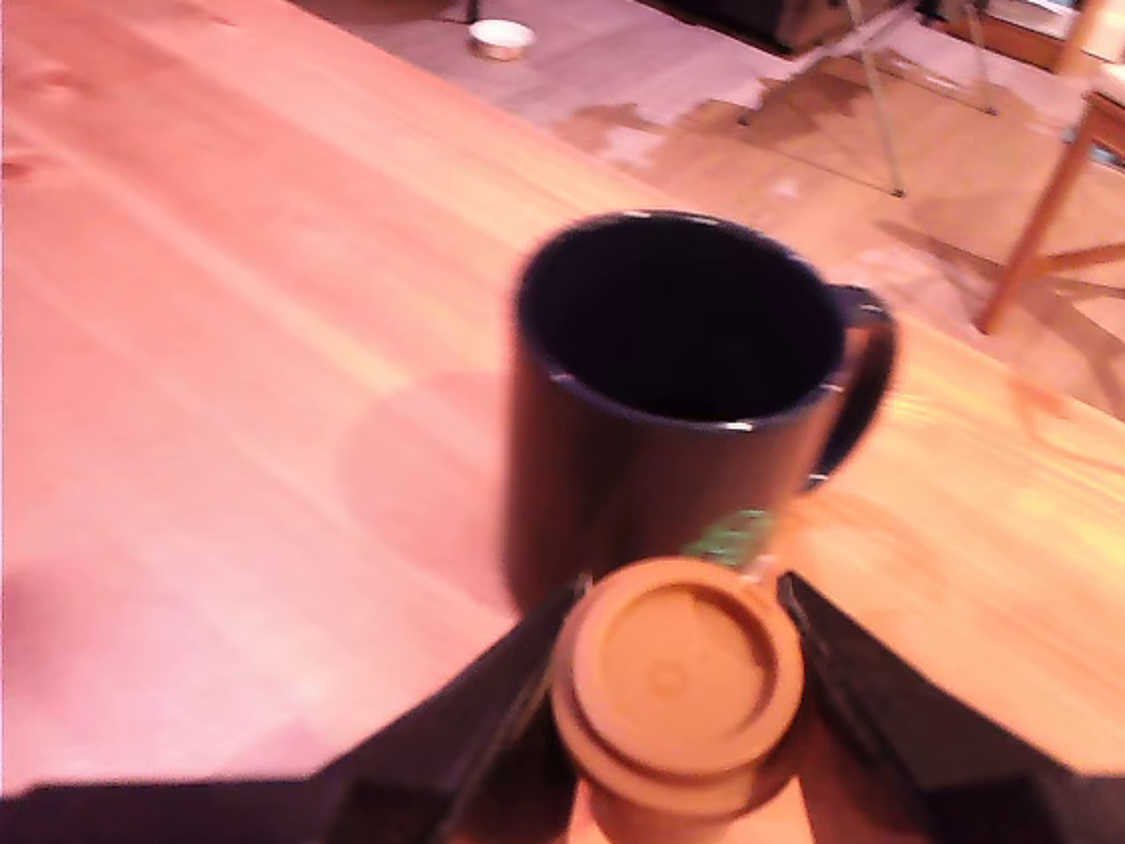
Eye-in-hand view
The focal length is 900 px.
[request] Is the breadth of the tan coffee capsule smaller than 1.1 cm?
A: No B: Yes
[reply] A
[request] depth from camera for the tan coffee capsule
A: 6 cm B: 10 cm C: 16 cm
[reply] B
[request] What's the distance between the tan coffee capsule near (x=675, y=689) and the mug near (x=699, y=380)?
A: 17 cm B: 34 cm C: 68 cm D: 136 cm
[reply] A
